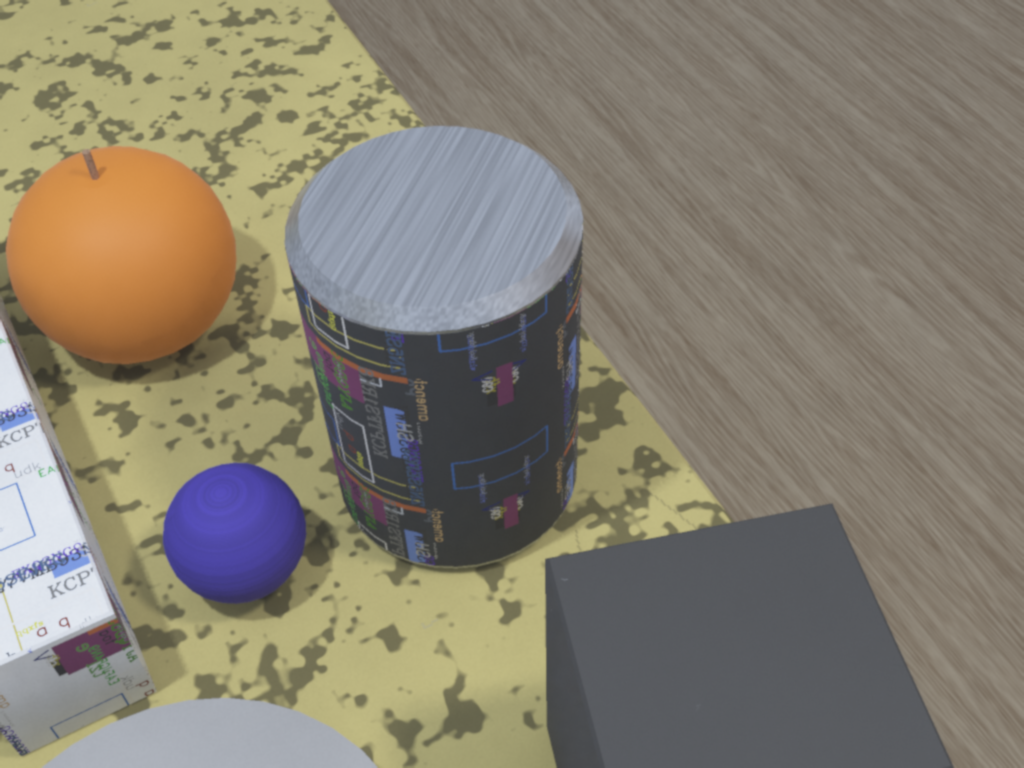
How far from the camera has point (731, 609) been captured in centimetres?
25.2

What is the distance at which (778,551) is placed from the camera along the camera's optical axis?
0.857 ft

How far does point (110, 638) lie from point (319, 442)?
0.103 m

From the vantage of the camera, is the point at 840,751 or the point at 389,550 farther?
the point at 389,550

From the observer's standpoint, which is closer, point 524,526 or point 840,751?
point 840,751

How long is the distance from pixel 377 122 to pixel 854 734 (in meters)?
0.339

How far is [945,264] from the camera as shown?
1.355 metres

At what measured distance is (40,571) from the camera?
12.24 inches

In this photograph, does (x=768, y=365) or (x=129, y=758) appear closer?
(x=129, y=758)

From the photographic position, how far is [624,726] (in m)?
0.236

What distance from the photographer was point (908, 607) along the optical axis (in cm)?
107.9

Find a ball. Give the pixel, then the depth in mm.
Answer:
(234, 533), 327 mm

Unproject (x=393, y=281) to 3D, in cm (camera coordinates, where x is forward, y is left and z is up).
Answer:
(28.3, 2.8, 2.4)

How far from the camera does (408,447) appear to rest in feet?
1.025

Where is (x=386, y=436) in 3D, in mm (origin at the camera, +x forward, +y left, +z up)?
(312, 32, -13)

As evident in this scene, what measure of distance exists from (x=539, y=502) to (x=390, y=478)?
0.151ft

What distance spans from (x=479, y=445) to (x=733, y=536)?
76 millimetres

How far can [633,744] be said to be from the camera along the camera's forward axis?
0.768ft
